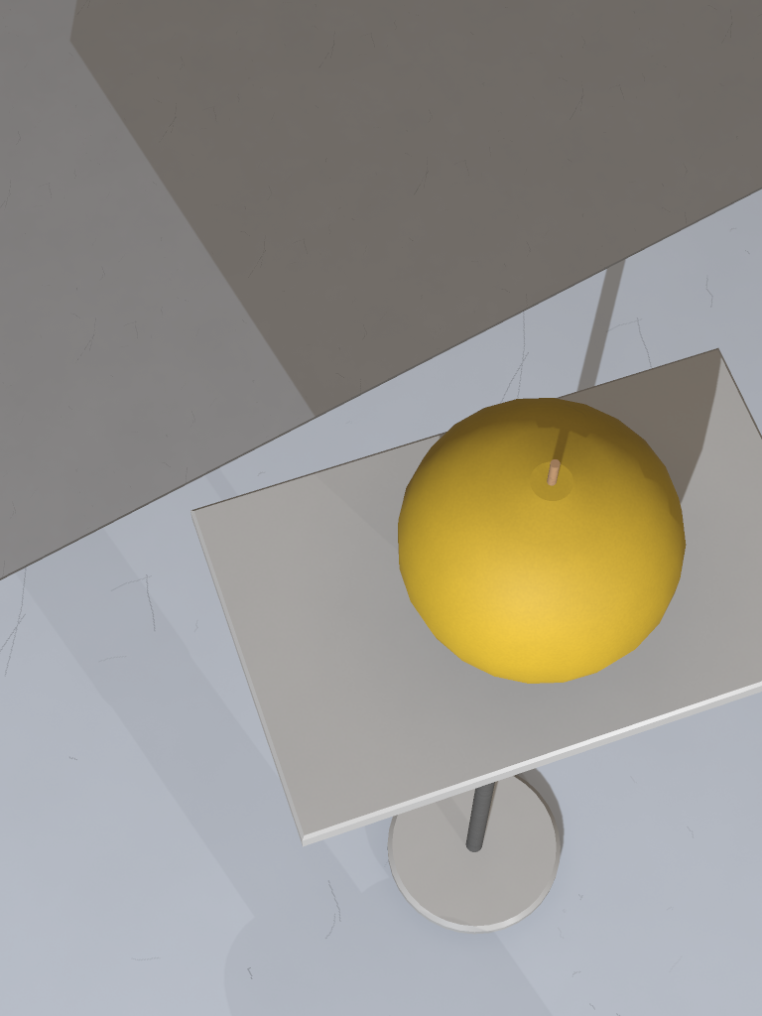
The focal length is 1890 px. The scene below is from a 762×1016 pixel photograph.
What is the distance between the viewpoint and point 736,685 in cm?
54.3

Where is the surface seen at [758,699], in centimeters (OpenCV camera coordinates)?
(17.1, 8.7, 85.6)

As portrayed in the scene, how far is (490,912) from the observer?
2.643 ft

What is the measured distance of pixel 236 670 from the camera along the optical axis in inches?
33.88

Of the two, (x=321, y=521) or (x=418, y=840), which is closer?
(x=321, y=521)

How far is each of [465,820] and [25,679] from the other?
209 mm

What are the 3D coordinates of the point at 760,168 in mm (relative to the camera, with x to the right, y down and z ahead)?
(373, -334, 1858)

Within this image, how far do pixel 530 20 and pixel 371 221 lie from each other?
0.29m

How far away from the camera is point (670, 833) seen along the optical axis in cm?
82.9

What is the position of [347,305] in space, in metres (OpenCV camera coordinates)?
(-0.031, -0.192, 1.788)

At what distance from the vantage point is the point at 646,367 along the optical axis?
93.0 centimetres

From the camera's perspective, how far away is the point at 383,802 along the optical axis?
527 mm

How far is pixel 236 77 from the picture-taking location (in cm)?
190.2

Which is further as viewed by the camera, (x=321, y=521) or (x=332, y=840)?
(x=332, y=840)

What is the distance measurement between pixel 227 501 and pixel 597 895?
0.33 metres

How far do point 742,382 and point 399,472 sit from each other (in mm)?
398

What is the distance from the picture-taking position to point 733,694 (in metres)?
0.54

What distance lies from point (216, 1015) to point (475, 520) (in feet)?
1.25

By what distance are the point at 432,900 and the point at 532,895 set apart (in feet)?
0.14

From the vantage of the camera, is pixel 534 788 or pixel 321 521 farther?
pixel 534 788

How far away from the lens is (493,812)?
2.705ft
